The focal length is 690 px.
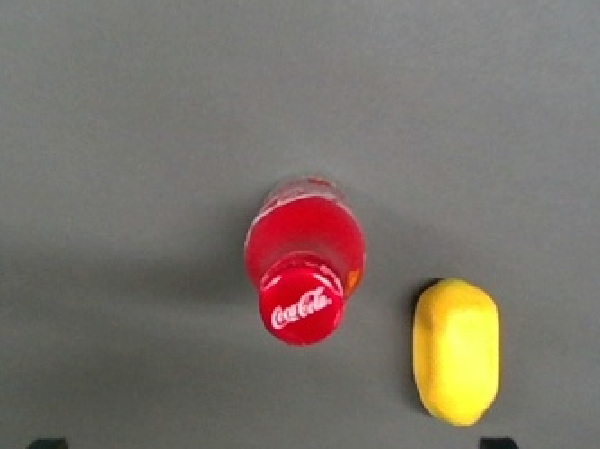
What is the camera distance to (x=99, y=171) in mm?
400

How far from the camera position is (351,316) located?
41.2 cm

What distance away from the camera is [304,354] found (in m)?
0.416

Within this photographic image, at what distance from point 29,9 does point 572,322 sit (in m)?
0.362

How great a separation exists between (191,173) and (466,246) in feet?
0.543

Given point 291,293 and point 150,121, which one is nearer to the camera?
point 291,293

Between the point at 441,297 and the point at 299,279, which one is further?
the point at 441,297

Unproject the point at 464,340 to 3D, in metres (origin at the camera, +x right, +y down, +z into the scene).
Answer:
(0.087, 0.061, 0.366)

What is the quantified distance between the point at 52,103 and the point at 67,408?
0.183 m

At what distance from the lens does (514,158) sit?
15.63 inches

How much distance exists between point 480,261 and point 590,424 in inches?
4.91

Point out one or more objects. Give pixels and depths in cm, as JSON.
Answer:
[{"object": "bottle", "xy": [306, 259], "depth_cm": 23.2}]

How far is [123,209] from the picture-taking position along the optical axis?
403 mm

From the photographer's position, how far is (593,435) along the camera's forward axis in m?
0.422

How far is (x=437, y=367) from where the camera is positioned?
1.221 feet

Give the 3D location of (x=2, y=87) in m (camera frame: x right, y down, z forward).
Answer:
(-0.169, -0.078, 0.393)

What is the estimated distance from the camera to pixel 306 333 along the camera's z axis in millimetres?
224
